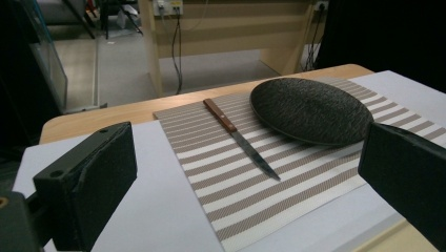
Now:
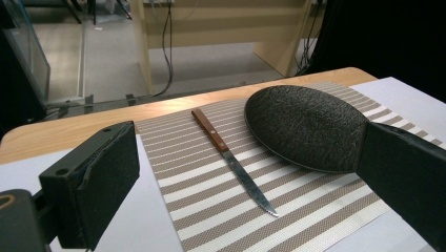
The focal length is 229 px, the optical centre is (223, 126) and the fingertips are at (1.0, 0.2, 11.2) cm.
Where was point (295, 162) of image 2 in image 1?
[297, 137]
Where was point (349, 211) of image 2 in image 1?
[344, 177]
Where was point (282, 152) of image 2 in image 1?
[285, 131]
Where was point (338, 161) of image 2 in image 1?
[334, 137]
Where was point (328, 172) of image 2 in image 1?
[326, 145]
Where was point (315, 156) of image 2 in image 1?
[314, 134]
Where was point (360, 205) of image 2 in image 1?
[354, 172]
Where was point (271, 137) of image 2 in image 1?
[274, 119]
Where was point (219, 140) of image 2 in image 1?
[228, 123]
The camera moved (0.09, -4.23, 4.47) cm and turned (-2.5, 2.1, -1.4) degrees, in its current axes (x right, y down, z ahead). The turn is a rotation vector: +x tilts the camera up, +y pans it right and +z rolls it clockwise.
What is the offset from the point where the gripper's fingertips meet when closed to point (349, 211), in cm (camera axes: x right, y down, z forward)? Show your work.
Same point in image 1: (344, 177)
Lens distortion: small
With the camera's turn undone = (344, 177) rotated by (2.5, -2.1, 1.4) degrees = (331, 169)
Disparity in y = 169 - 211 = -42 px
Pixels from centre = 169 - 126 = 43 px
Depth = (focal length * move down - pixels from centre * move ahead) / disparity = (229 * (-4.23) - 43 * 4.47) / (-42) = (-968.67 - 192.21) / (-42) = -1160.88 / (-42) = 27.6 cm
Right of the camera ≈ 15.4 cm
Down from the camera ≈ 10.4 cm
Offset = (right, down, depth) - fingertips = (15.4, 10.4, 27.6) - (1.0, 0.2, 11.2) = (14.4, 10.2, 16.4) cm
Between the fingers? no
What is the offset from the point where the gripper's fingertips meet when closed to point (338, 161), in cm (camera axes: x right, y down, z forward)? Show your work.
Same point in image 1: (334, 137)
Lens distortion: small
With the camera's turn undone = (334, 137) rotated by (2.5, -2.1, 1.4) degrees = (323, 129)
Disparity in y = 129 - 161 = -32 px
Pixels from centre = 129 - 126 = 3 px
Depth = (focal length * move down - pixels from centre * move ahead) / disparity = (229 * (-4.23) - 3 * 4.47) / (-32) = (-968.67 - 13.41) / (-32) = -982.08 / (-32) = 30.7 cm
Right of the camera = (x - centre x) * depth / focal length = (338 - 223) * 30.7 / 229 = 15.4 cm
Down from the camera = (y - centre y) * depth / focal length = (161 - 126) * 30.7 / 229 = 4.7 cm
Offset = (right, down, depth) - fingertips = (15.4, 4.7, 30.7) - (1.0, 0.2, 11.2) = (14.4, 4.5, 19.5) cm
Between the fingers? no
